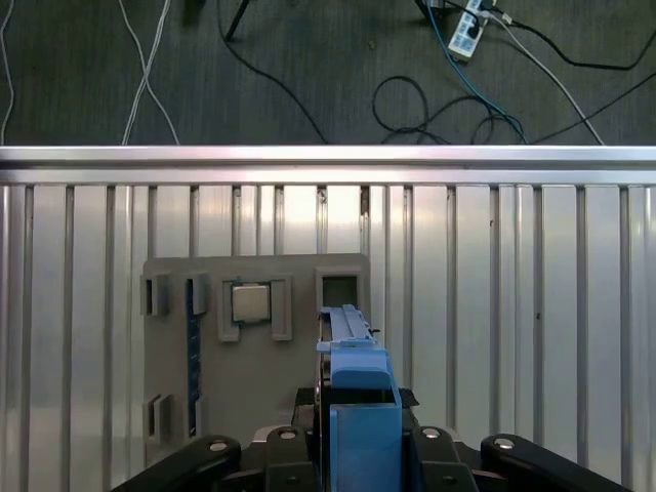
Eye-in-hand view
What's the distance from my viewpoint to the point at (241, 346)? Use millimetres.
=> ~368 mm
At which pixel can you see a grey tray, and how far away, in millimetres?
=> (246, 379), 368 mm
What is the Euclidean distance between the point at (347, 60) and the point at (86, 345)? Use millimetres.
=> ~1121 mm
